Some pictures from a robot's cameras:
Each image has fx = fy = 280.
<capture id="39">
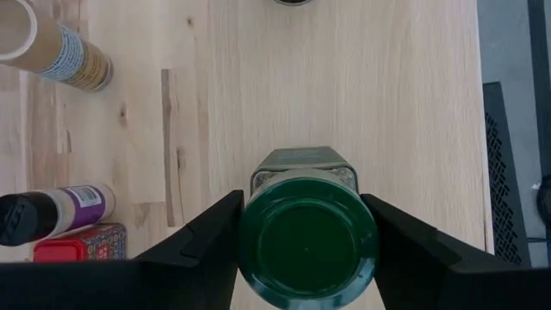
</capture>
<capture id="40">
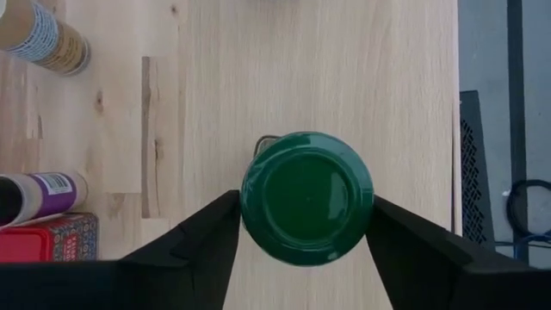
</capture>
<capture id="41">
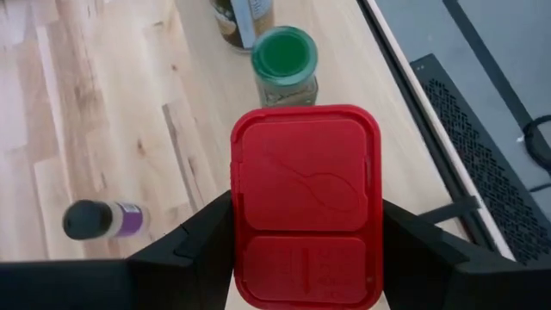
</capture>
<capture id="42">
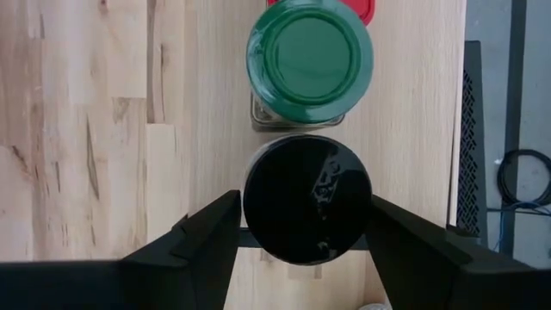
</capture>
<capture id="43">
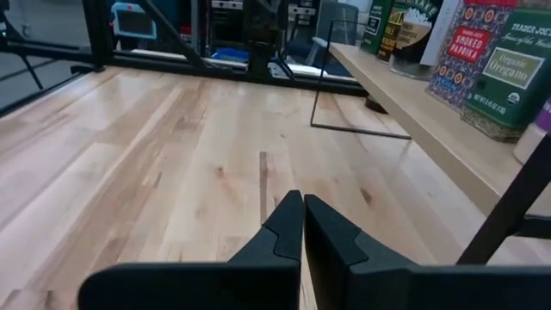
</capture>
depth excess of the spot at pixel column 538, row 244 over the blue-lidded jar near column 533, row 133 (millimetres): 176
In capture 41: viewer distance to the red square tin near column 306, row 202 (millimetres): 85
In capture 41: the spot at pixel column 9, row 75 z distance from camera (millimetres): 482
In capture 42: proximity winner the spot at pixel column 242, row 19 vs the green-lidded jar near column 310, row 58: green-lidded jar near column 310, row 58
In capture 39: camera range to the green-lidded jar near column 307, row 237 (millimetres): 82
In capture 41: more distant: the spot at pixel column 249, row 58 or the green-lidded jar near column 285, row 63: spot at pixel column 249, row 58
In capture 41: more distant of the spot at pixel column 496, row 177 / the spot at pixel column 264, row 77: spot at pixel column 496, row 177
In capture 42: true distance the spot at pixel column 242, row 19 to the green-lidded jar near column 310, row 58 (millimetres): 125
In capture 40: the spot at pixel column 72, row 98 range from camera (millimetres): 333
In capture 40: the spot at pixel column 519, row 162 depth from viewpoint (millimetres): 1247
